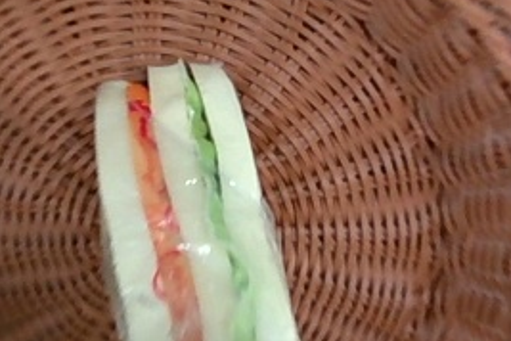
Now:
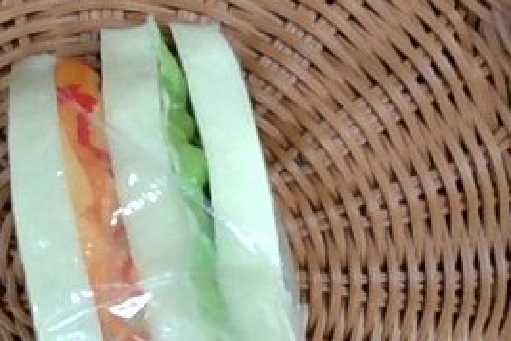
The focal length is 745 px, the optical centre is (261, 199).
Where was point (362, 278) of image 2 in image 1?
[319, 231]
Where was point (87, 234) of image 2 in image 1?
[144, 190]
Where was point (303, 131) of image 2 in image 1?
[278, 132]
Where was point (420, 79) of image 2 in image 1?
[355, 98]
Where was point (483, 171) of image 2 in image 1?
[399, 159]
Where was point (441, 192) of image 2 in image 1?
[370, 173]
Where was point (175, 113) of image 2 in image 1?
[195, 120]
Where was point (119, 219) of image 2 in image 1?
[163, 182]
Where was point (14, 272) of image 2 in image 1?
[84, 229]
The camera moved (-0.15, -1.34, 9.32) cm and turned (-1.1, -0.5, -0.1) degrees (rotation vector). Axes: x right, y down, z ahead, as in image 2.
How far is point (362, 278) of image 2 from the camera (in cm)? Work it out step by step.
Same point in image 1: (319, 231)
Lens distortion: small
With the camera's turn undone = (319, 231) rotated by (1.1, 0.5, 0.1) degrees = (325, 217)
Shift in y = 217 - 278 = -61 px
Pixels from centre = 217 - 199 = 18 px
Depth = (focal length · move down - pixels from centre · move ahead) / shift = (745 · (-1.34) - 18 · 9.32) / (-61) = (-998.3 - 167.76) / (-61) = -1166.06 / (-61) = 19.1 cm
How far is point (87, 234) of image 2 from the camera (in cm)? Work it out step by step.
Same point in image 1: (144, 190)
Lens distortion: small
With the camera's turn undone = (144, 190) rotated by (1.1, 0.5, 0.1) degrees = (151, 176)
Shift in x = 151 - 87 = 64 px
Pixels from centre = 151 - 261 = -110 px
Depth = (focal length · move right - pixels from centre · move ahead) / shift = (745 · (-0.15) - (-110) · 9.32) / 64 = (-111.75 - (-1025.2)) / 64 = 913.45 / 64 = 14.3 cm
